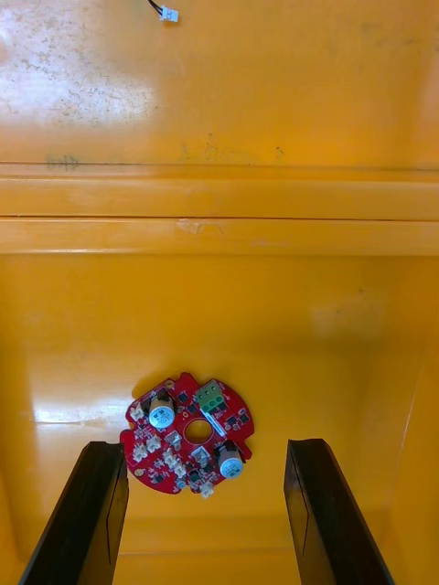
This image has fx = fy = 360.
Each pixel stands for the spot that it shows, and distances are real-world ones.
Input: What's the length of the vector from the spot at [52, 297] to the spot at [193, 435]? Roughly is fine. Don't use digits.
Output: thirteen centimetres
Input: Does the spot at [196, 235] lie beyond 20 centimetres of the camera? Write 1 for yes and 0 for no.
Output: 0
Input: From the camera's point of view, is the spot at [29, 423] or the spot at [422, 26] farther away?
Output: the spot at [29, 423]
Input: Which of the spot at [368, 483] and the spot at [52, 297] is at the greater distance from the camera?
Output: the spot at [368, 483]
Input: is the camera less than 20 centimetres away from the spot at [253, 528]
Write 1 for yes and 0 for no.
Output: 0
Input: Checking: how far is the spot at [196, 235] from the spot at [253, 528]? Roughly is fine. Don't use digits.
Output: twenty-seven centimetres
Input: If I'm looking through this camera, how far away is the spot at [193, 435]? Roughly is fine. Don't use digits.
Output: twenty-five centimetres
